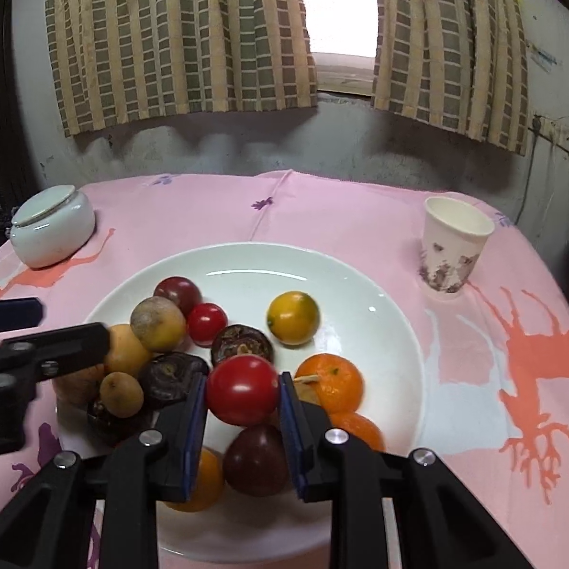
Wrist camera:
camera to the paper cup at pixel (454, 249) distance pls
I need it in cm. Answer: About 20.1 cm
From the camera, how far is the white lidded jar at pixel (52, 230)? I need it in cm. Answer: About 31.9 cm
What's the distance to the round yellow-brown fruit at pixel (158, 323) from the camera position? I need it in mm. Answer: About 190 mm
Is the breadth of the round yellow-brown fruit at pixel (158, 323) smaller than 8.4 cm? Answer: Yes
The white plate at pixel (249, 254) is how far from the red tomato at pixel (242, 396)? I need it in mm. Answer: About 187 mm
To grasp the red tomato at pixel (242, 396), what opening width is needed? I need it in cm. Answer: About 2.7 cm
